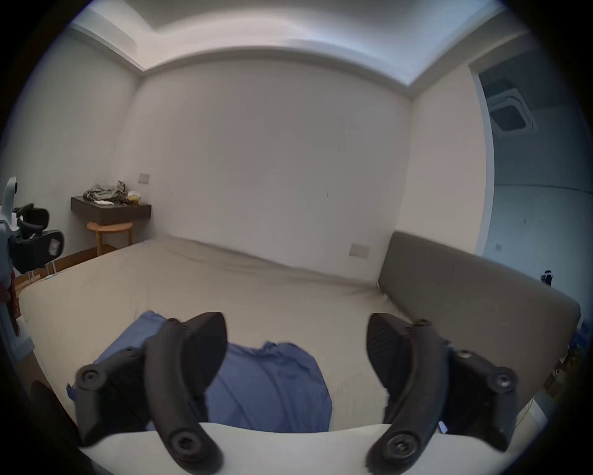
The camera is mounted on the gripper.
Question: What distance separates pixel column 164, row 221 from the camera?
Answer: 1.365 m

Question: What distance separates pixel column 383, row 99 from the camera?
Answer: 1.172 m

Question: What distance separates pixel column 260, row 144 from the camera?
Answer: 1.263 m

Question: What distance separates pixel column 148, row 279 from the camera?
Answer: 0.678 m

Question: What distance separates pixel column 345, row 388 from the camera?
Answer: 0.412 m

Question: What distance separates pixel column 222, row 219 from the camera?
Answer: 1.370 m

